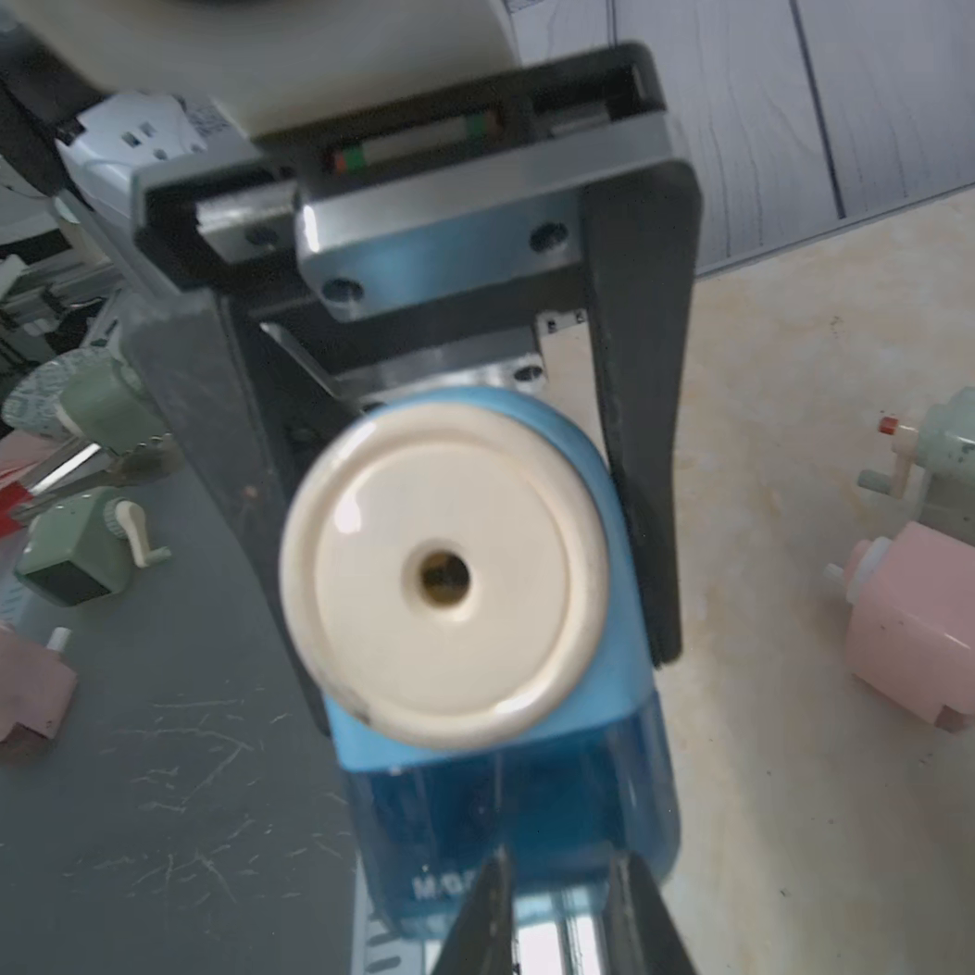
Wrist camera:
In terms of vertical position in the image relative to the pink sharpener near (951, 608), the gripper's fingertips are further down.
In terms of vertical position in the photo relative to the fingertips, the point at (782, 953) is further down.
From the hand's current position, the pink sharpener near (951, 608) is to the right.
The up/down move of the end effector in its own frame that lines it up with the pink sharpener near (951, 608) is 6.8 cm down.
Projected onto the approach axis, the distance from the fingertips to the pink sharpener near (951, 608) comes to 16.6 cm.
